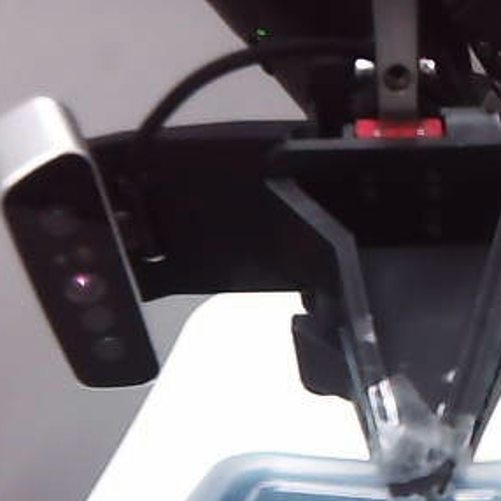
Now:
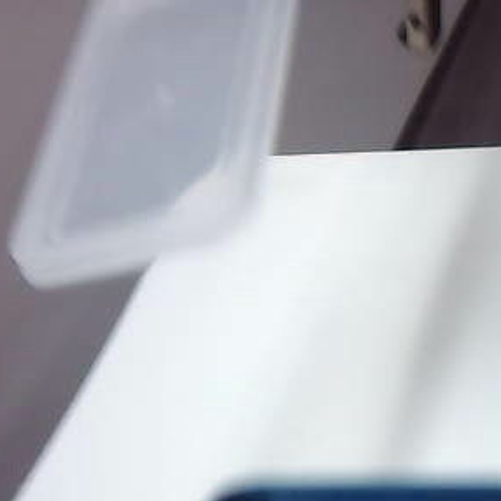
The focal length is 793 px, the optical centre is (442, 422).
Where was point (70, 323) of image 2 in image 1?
[78, 401]
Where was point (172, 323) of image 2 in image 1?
[173, 432]
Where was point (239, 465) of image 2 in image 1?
out of view
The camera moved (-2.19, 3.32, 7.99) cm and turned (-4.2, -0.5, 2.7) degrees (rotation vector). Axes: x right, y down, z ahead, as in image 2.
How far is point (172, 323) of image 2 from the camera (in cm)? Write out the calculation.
Match in image 1: (173, 432)
Lens distortion: small
Without the rotation = (173, 432) rotated by (4.2, 0.5, -2.7) degrees = (180, 386)
Parallax in y = 386 − 323 = 63 px
Pixels from centre = 386 − 422 = -36 px
Depth = (focal length × move down − pixels from centre × move ahead) ÷ parallax = (793 × 3.32 − (-36) × 7.99) ÷ 63 = (2632.76 − (-287.64)) ÷ 63 = 2920.4 ÷ 63 = 46.4 cm
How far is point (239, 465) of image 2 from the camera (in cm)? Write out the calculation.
Match in image 1: out of view, so can't triangulate
Estimated depth ≈ 38.3 cm
